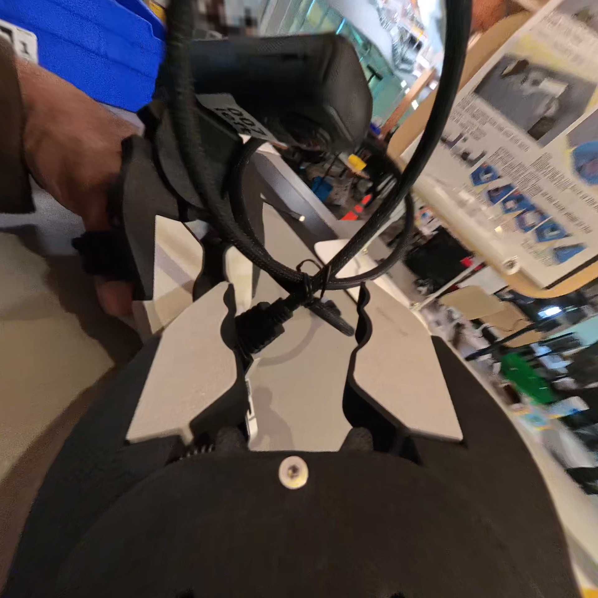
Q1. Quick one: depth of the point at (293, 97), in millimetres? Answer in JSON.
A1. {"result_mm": 95}

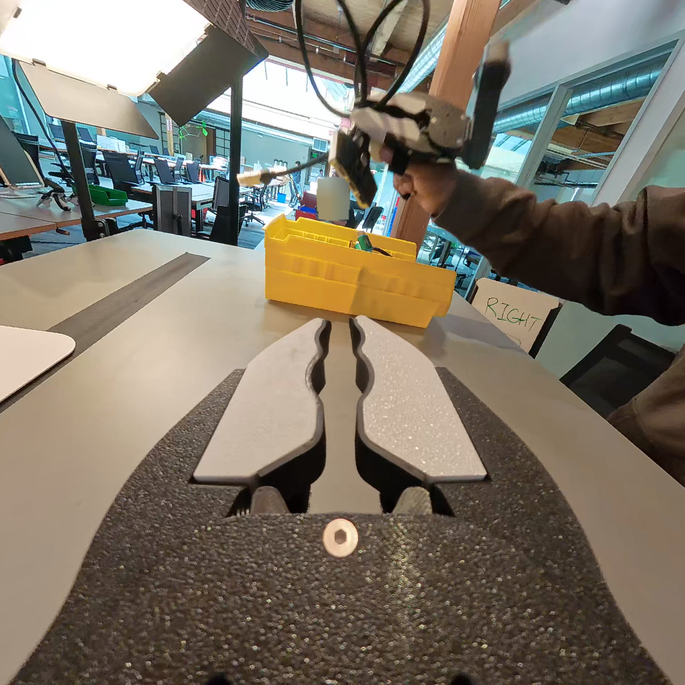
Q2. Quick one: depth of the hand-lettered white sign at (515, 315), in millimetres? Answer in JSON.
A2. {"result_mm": 869}

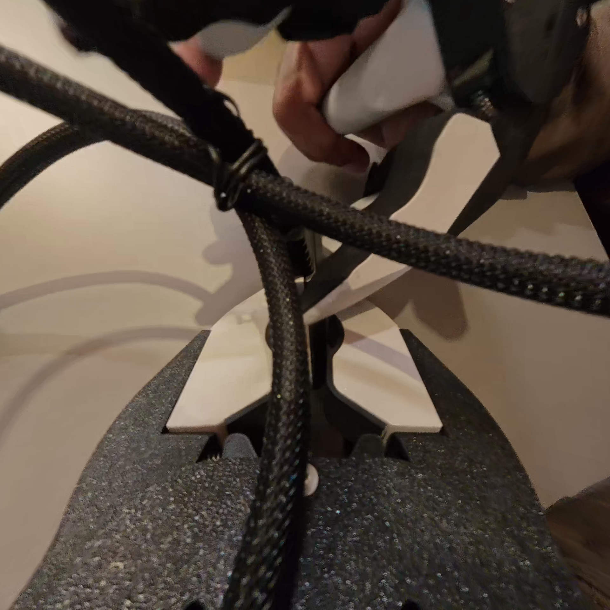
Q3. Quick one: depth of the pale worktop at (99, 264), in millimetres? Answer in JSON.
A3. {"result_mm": 143}

